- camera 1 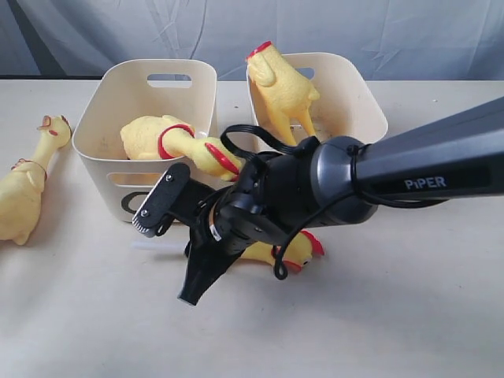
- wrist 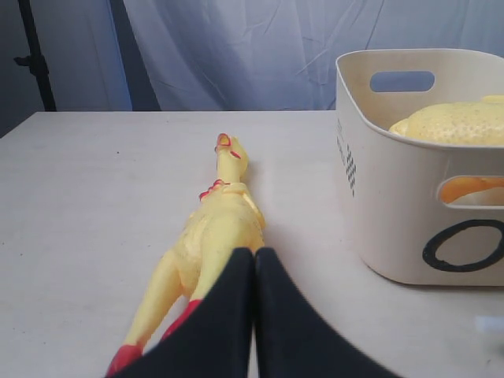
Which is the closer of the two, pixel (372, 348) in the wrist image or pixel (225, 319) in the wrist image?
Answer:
Pixel (225, 319) in the wrist image
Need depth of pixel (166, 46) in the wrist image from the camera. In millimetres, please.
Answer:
About 880 millimetres
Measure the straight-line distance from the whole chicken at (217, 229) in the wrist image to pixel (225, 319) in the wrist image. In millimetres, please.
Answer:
About 226 millimetres
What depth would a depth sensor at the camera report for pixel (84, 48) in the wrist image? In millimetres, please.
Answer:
About 1011 millimetres
